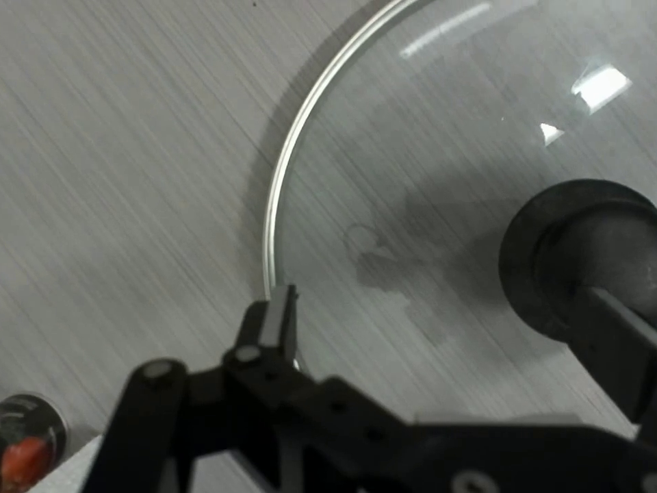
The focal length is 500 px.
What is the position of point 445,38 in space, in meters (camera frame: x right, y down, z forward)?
(0.050, -0.089, 0.215)

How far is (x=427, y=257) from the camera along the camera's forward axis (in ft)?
0.732

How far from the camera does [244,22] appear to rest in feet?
0.735

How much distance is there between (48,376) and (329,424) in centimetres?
21.3

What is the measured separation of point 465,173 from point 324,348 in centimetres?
10.1

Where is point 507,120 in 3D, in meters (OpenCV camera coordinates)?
(0.077, -0.054, 0.214)

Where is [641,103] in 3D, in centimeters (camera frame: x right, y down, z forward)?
(13.1, -6.0, 20.8)

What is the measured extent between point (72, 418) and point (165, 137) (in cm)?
14.4

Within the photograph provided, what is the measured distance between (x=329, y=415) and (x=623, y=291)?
0.391ft

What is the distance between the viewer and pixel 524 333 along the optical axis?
0.221 metres

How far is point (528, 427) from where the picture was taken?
0.314 feet

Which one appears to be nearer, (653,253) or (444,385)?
(653,253)

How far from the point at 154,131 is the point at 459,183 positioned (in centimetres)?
14.0

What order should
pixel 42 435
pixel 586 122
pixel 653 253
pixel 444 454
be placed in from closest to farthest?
pixel 444 454 < pixel 653 253 < pixel 586 122 < pixel 42 435

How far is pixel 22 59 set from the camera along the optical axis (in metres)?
0.237

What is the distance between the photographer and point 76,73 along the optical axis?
235mm

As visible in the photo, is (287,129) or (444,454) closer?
(444,454)

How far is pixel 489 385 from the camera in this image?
0.737 ft

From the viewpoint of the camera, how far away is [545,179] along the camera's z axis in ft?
0.704

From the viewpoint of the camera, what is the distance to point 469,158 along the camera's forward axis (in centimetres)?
21.8

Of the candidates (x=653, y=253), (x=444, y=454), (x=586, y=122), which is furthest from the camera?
(x=586, y=122)

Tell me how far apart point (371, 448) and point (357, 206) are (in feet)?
0.497

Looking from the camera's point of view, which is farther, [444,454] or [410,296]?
[410,296]
